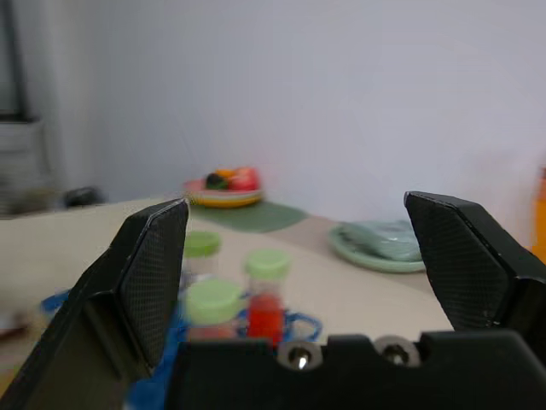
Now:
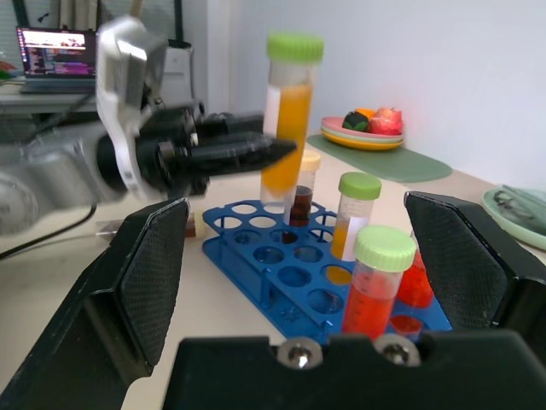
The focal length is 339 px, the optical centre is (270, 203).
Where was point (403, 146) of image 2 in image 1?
[262, 199]
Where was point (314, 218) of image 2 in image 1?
hidden
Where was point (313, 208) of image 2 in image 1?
hidden
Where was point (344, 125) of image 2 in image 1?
[207, 187]
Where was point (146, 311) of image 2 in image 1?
on the gripper
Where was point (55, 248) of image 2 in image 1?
out of view
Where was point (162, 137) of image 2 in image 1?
out of view
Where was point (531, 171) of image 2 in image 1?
[362, 206]
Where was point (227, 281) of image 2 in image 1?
hidden
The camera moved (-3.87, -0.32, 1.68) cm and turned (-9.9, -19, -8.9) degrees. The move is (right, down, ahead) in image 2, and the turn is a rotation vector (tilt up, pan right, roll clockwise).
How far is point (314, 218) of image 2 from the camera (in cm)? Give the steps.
Match in image 1: hidden, so can't triangulate
Estimated depth ≈ 36.5 cm
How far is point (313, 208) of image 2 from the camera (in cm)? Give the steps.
Match in image 1: hidden, so can't triangulate
Estimated depth ≈ 41.2 cm
